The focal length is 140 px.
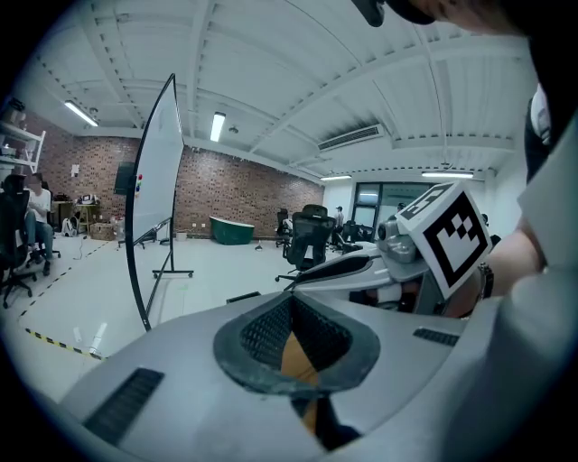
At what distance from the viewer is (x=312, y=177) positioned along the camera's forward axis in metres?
5.44

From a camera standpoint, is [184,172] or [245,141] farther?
[245,141]

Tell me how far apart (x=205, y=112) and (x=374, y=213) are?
18.826ft

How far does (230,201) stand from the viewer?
3.80 m

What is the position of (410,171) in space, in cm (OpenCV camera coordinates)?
(373.1, -173.6, 323.0)

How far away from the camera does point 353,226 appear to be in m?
4.14

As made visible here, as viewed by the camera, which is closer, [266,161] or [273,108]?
[273,108]

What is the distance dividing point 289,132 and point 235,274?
322.8cm

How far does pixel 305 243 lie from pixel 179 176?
11.979ft

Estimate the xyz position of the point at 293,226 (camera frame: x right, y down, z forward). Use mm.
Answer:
(51, -22, 1603)

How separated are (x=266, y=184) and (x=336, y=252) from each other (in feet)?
10.67

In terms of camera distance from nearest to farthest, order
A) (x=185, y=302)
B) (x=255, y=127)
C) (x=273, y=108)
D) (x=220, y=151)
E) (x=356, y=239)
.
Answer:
1. (x=185, y=302)
2. (x=273, y=108)
3. (x=255, y=127)
4. (x=220, y=151)
5. (x=356, y=239)

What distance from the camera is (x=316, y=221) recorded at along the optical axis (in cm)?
151.6

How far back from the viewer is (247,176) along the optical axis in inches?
156.18

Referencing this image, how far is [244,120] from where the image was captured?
8.155 feet

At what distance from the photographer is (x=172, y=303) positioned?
3.451 feet

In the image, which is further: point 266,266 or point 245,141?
point 245,141

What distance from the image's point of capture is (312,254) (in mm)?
1610

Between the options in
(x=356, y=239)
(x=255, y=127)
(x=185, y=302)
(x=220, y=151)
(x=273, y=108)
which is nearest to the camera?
(x=185, y=302)

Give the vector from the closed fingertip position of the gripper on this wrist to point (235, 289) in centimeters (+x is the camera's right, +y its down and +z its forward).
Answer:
(-72.9, 76.3, 154.5)

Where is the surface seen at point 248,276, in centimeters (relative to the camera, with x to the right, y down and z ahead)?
(-64.8, 77.6, 205.5)

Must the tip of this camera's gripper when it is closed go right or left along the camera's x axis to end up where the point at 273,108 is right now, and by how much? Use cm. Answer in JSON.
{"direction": "left", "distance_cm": 31.5}

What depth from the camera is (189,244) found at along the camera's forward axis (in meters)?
2.86

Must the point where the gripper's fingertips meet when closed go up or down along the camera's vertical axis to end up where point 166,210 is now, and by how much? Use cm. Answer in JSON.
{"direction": "up", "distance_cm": 22.4}

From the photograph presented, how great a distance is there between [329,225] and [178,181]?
149.45 inches

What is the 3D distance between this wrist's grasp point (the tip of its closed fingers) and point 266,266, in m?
2.57

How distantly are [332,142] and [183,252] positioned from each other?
386.3 centimetres
